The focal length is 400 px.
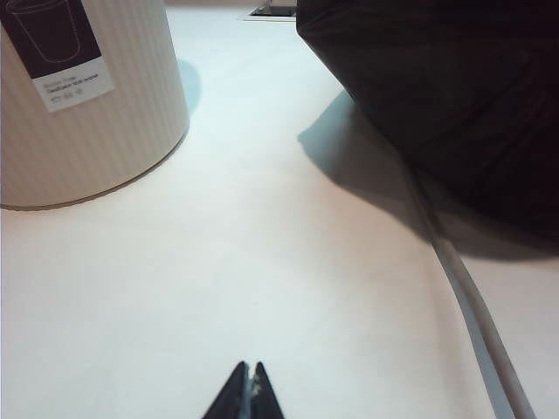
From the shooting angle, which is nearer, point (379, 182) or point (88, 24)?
point (88, 24)

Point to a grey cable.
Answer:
(472,298)

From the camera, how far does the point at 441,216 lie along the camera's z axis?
254 mm

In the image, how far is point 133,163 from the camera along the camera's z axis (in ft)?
1.001

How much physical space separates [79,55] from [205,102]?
0.171 meters

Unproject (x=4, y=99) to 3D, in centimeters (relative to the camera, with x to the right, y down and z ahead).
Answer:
(-16.5, -6.4, 23.5)

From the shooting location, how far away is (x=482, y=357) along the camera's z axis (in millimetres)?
184

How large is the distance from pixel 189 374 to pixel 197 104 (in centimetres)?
28.5

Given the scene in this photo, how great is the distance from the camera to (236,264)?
0.789ft

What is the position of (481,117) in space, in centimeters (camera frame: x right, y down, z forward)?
(10.4, -4.8, 21.0)

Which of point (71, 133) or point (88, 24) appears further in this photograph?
point (71, 133)

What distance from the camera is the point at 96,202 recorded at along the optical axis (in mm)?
300

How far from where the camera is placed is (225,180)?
0.305 m

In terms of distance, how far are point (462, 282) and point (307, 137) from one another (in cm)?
17.9

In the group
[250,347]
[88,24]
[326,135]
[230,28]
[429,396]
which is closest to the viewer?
[429,396]

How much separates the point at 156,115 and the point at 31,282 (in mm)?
145

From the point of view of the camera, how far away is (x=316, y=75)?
426mm

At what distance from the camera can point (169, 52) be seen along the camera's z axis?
1.040 feet
